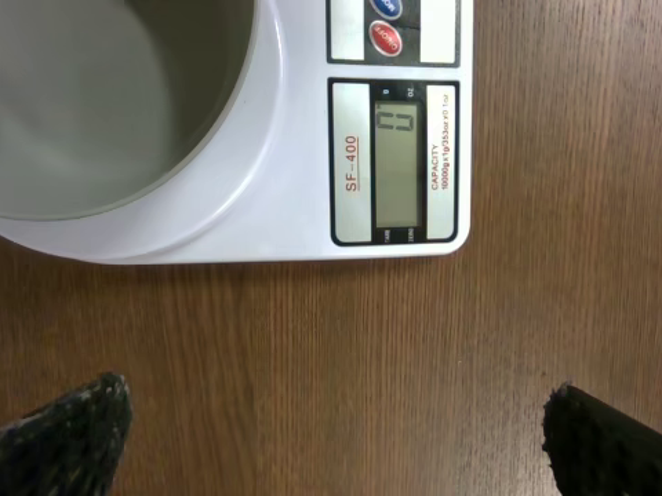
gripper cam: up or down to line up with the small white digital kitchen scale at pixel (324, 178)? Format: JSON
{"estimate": "up"}
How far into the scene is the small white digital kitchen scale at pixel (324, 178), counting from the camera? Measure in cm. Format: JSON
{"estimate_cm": 18.4}
